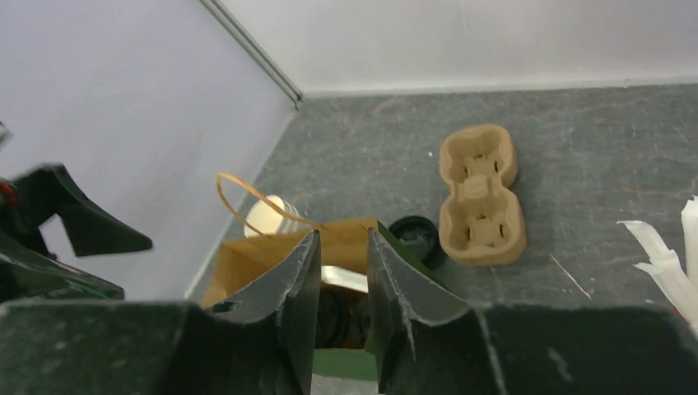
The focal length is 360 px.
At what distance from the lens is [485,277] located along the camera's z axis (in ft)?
1.66

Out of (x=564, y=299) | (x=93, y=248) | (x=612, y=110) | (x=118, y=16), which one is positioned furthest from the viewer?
(x=118, y=16)

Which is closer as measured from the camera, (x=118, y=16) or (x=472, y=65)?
(x=472, y=65)

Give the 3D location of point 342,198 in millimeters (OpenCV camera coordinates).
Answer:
(-11, 0, 733)

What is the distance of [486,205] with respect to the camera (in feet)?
1.64

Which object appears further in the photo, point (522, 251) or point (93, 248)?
point (522, 251)

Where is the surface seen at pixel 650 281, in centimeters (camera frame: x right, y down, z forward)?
(34.8, 9.5, 40.4)

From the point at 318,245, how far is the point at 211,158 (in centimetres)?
86.4

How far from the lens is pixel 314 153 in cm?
85.9

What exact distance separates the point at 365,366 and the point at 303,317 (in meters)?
0.30

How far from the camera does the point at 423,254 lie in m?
0.55

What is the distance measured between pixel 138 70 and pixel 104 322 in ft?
2.92

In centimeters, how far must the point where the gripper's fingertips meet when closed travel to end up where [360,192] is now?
56.6

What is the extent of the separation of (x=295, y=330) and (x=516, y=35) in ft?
2.11

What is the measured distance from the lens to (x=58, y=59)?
0.66 metres

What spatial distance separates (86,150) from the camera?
716 millimetres

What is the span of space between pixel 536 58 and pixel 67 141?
88.0 cm

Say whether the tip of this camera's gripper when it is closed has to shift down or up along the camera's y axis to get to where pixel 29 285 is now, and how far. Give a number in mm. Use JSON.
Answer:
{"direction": "down", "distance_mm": 50}

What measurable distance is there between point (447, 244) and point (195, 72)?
71.9cm

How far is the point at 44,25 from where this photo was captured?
63.7 cm

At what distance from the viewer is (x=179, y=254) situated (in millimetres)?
895

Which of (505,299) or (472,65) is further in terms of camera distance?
(472,65)

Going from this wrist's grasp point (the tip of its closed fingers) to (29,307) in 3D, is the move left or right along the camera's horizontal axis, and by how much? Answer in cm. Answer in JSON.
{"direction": "left", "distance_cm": 2.9}

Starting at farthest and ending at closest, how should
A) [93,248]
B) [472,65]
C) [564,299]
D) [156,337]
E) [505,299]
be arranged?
[472,65] → [505,299] → [564,299] → [93,248] → [156,337]

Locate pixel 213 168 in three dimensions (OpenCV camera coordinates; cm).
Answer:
(-34.8, -7.9, 92.5)

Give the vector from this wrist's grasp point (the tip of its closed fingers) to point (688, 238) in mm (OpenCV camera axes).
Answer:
(241, 11, 98)

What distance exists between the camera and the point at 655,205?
43.8 cm
